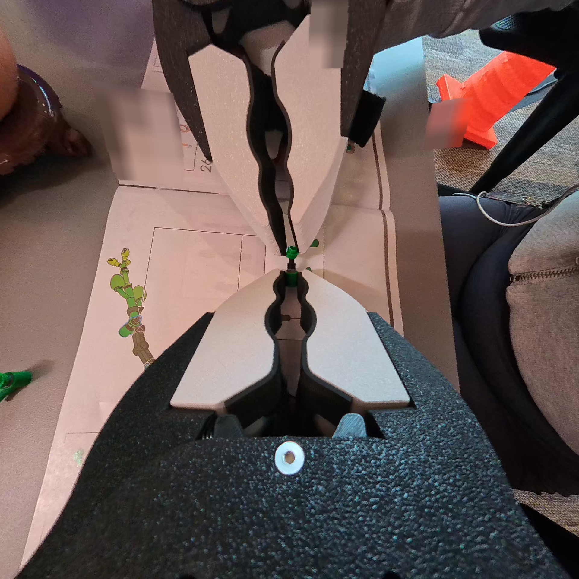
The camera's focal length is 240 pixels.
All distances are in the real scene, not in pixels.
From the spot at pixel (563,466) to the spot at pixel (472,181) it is 47.8 in.
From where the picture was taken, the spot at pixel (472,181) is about 43.3 in away.
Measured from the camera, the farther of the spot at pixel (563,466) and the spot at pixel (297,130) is the spot at pixel (563,466).
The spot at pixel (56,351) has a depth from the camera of 4.8 in.
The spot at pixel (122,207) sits 5.8 in from the camera.
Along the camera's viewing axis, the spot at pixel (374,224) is 6.4 in out.
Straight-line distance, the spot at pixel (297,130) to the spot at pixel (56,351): 6.2 in.
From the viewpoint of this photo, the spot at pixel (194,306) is 5.3 in away.
